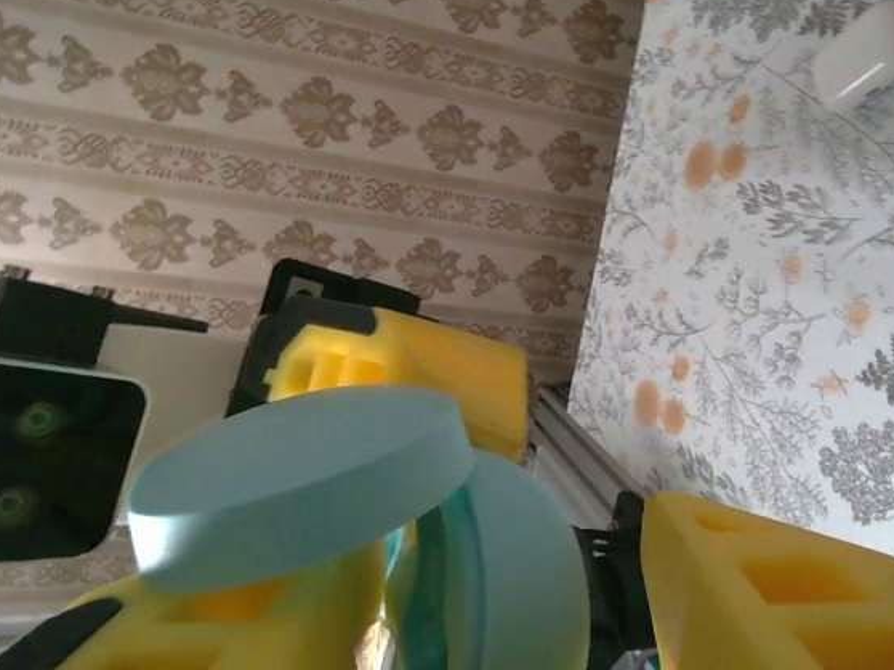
(1) If the pale earbud at pixel (x=869, y=56) and the lid are sorted by x with reverse=True, which ends up last, the lid or the pale earbud at pixel (x=869, y=56)?
Solution: the lid
(2) For someone opposite the camera, to bring the lid closer to the pale earbud at pixel (x=869, y=56), should I say move it to your right or left?
Solution: left
(3) If the pale earbud at pixel (x=869, y=56) were picked up and set down right beside the lid, would it have moved mostly toward the camera or away from the camera?
Solution: toward the camera
(4) Does reaching the lid with the camera take a longer move than reaching the pale earbud at pixel (x=869, y=56)?
Solution: no
